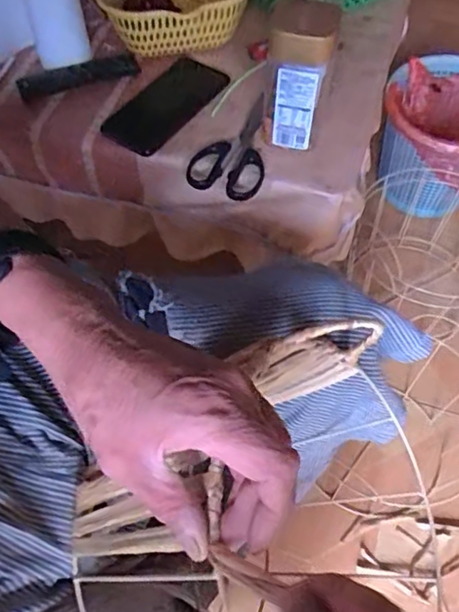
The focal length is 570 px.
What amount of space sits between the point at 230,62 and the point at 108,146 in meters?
0.20

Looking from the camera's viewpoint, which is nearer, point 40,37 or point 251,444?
point 251,444

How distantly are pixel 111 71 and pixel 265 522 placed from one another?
60.3 cm

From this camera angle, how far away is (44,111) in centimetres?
65.8

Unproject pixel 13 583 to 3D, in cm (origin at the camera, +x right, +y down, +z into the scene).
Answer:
(-14.6, 18.8, 37.6)

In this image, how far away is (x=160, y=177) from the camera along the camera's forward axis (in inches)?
25.56

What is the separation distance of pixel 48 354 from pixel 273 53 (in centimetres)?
38.5

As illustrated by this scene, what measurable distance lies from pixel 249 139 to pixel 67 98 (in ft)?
0.72

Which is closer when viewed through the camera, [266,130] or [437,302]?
[266,130]

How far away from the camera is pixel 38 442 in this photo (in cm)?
41.3

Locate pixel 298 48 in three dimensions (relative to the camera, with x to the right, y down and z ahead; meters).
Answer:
(0.065, -0.241, 0.535)

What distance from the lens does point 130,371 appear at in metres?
0.28

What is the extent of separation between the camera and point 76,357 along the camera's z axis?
0.29 meters

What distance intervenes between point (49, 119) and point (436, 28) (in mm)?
1249

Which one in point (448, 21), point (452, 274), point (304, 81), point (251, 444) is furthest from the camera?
point (448, 21)

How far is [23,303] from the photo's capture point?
12.23 inches

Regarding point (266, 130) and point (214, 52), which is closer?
point (266, 130)

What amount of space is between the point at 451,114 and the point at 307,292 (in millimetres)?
786

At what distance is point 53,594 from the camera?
39.6 centimetres

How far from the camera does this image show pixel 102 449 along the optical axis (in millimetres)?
281

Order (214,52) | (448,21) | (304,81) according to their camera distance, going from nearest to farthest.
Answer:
(304,81) < (214,52) < (448,21)

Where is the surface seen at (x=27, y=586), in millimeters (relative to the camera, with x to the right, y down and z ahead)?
(-139, 193, 383)

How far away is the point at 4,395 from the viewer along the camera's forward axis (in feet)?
1.32
